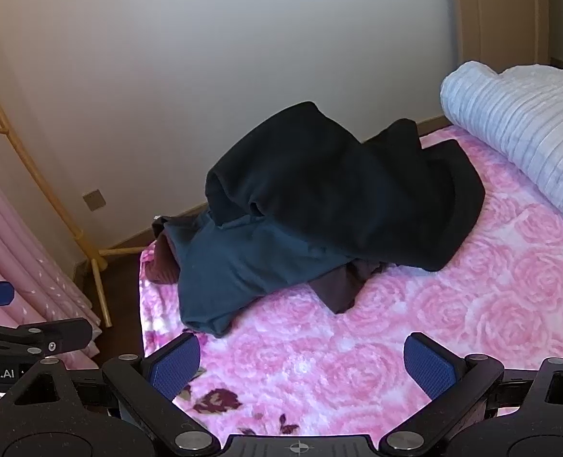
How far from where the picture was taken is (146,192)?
1600 millimetres

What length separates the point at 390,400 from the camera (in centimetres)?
41.0

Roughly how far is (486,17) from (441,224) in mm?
1697

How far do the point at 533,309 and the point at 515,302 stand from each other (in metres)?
0.034

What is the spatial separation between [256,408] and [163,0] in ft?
4.681

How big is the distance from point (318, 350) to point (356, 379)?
70 mm

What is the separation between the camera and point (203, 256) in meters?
0.585

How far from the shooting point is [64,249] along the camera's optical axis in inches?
62.32

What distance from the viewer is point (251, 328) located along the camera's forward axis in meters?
0.537

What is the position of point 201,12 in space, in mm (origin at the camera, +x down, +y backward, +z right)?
(-876, -1249, -322)

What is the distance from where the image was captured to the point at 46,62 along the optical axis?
112.3 cm

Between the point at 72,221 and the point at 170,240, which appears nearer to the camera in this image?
the point at 170,240

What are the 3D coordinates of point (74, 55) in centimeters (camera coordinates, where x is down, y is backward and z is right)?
(-70.7, -116.0, -82.5)

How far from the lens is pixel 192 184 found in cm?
166.1

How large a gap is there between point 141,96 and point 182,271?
1.075 meters

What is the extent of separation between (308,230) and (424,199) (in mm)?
212

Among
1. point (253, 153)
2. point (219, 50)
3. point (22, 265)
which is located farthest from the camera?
point (219, 50)

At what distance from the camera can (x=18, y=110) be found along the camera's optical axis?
46.00 inches

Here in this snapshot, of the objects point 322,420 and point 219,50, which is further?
point 219,50

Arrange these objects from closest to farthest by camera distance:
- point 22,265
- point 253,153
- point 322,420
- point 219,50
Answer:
1. point 322,420
2. point 253,153
3. point 22,265
4. point 219,50

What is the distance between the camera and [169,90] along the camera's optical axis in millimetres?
1391

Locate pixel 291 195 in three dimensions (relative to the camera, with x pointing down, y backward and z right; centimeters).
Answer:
(-4.9, -53.8, 1.5)

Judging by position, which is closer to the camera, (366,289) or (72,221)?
(366,289)
